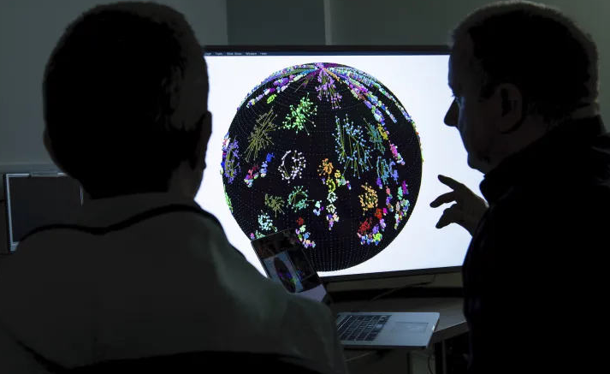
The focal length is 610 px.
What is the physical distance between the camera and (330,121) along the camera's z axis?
1635 millimetres

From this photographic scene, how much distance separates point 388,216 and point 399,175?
0.38 ft

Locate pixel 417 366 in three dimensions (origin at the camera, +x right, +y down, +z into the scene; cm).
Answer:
(45, 72, 244)

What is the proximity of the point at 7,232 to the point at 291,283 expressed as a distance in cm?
85

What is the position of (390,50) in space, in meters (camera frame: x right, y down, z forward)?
(0.24, -0.38, 1.69)

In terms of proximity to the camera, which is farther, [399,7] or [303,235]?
[399,7]

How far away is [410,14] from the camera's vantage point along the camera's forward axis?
2.66 meters

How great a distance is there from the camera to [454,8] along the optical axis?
8.42ft

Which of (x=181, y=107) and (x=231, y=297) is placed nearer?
(x=231, y=297)

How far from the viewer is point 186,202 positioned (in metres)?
0.58

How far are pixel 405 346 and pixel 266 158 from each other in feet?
2.05

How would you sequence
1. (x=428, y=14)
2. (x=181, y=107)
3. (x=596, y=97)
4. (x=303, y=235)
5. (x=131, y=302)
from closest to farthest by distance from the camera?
1. (x=131, y=302)
2. (x=181, y=107)
3. (x=596, y=97)
4. (x=303, y=235)
5. (x=428, y=14)

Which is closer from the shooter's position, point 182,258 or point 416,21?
point 182,258

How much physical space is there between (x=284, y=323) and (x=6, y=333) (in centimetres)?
24

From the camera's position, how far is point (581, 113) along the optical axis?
3.13 ft

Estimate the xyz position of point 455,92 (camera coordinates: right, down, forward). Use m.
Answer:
(0.27, -0.17, 1.10)

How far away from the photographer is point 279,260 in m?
1.41

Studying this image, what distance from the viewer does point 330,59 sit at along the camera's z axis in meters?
1.66

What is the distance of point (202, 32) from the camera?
2.74 m

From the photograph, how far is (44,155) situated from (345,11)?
1.44m

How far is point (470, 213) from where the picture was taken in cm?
148

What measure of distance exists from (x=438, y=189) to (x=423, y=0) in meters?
1.25

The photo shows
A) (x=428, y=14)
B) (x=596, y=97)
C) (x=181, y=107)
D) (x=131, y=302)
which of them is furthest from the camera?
(x=428, y=14)
